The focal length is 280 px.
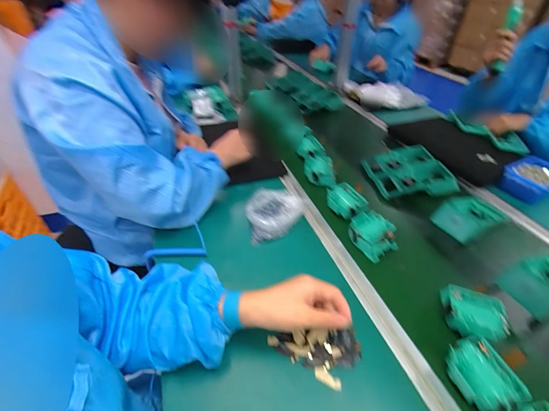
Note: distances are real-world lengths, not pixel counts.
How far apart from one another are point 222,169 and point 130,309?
312 mm

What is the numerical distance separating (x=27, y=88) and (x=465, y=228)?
2.587 feet

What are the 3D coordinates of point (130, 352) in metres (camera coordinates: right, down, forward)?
(-0.173, 0.177, 0.342)

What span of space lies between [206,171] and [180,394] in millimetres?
379

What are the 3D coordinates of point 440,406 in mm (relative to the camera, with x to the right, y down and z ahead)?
(208, 252, 332)

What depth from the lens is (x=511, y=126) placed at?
0.920m

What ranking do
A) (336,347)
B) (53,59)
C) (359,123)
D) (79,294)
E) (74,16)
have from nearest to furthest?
(79,294) → (336,347) → (53,59) → (74,16) → (359,123)

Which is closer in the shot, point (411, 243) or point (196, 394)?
point (196, 394)

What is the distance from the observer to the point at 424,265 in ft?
1.682

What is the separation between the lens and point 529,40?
3.089 feet

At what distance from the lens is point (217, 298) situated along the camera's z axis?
1.189ft

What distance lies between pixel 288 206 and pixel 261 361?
0.970 ft

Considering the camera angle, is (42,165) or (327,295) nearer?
(327,295)

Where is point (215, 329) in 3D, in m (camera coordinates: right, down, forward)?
(-0.074, 0.157, 0.351)

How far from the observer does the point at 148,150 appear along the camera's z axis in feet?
1.673

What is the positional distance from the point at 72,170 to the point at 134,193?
0.158 m

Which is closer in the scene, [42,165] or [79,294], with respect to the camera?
[79,294]

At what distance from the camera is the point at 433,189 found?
0.661 meters

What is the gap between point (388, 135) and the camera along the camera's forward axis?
97.0 centimetres

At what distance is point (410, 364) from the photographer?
367mm

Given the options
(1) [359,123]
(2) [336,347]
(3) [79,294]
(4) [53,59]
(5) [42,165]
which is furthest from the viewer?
(1) [359,123]

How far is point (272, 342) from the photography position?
389 millimetres

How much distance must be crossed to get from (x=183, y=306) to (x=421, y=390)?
0.323 m
